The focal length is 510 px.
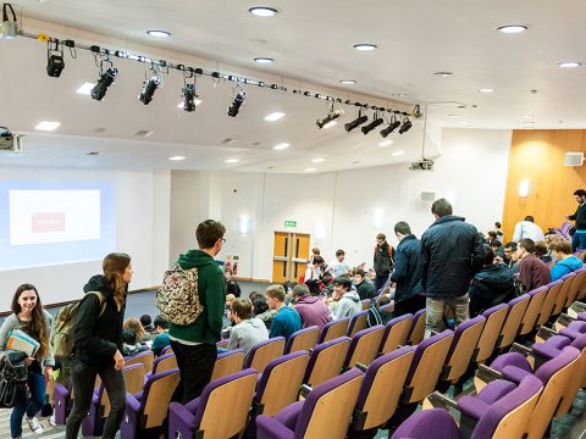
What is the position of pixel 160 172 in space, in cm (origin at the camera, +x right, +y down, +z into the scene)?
(-362, -128, 1382)

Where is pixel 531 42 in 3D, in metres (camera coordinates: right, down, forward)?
(2.10, -1.56, 4.58)

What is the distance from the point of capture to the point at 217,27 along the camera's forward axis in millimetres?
4510

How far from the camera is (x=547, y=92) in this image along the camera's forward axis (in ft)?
24.1

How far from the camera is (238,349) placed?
3666 millimetres

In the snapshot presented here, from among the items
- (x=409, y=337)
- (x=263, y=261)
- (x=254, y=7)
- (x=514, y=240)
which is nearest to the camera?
(x=254, y=7)

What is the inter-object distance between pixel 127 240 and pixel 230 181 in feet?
15.5

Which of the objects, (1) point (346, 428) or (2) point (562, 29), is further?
(2) point (562, 29)

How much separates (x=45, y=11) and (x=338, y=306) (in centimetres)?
402

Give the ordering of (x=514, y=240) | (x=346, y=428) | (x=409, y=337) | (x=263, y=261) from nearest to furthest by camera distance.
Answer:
(x=346, y=428), (x=409, y=337), (x=514, y=240), (x=263, y=261)

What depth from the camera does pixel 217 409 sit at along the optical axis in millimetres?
2788

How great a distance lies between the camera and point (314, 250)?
12809mm

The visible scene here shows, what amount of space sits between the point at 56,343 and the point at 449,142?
42.0 feet

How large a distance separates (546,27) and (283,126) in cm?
533

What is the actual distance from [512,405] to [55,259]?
11807 millimetres

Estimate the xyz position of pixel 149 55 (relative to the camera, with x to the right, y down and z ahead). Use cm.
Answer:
(-154, -176, 543)

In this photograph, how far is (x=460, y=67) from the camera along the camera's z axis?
19.2ft

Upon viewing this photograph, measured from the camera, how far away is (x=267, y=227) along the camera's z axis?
16.8 meters

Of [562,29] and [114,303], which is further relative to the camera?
[562,29]

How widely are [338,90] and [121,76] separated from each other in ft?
11.5

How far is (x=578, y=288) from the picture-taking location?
6.12m

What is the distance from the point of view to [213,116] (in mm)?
7668
